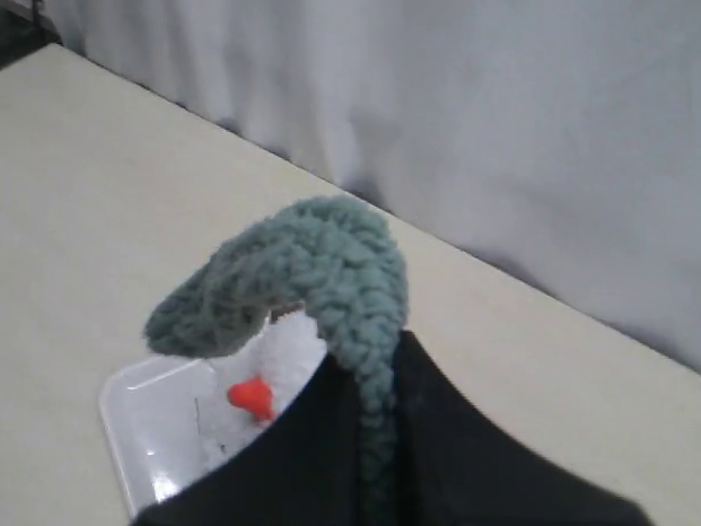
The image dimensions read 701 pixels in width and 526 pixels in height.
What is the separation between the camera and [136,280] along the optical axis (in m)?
0.589

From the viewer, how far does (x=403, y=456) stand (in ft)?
0.284

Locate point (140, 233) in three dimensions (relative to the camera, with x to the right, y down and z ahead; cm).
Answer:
(-23.6, -3.4, 62.8)

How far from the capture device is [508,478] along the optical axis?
0.209ft

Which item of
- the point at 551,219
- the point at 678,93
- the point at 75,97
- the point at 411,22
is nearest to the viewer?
the point at 678,93

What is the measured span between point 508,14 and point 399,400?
46.0cm

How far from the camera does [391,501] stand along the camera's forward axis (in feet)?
0.334

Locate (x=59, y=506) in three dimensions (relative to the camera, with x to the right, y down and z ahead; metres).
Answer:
(-0.230, 0.192, 0.450)

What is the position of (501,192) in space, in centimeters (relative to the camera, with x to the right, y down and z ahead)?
(16.5, -7.7, 60.4)

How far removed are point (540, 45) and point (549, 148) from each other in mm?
104

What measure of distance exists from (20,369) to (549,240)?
0.542 meters

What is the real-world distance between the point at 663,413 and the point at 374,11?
506 mm

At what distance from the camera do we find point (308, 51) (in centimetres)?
59.7

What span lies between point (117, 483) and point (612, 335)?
533 mm

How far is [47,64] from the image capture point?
78.8 cm

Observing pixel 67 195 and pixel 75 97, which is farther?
pixel 75 97

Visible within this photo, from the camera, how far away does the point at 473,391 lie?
57.3 centimetres

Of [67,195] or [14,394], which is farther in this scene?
[67,195]

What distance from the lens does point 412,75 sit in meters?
0.555

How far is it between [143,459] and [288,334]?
202 mm

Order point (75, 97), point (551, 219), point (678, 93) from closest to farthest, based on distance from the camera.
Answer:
point (678, 93)
point (551, 219)
point (75, 97)

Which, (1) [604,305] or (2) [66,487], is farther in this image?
(1) [604,305]

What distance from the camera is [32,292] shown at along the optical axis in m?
0.560
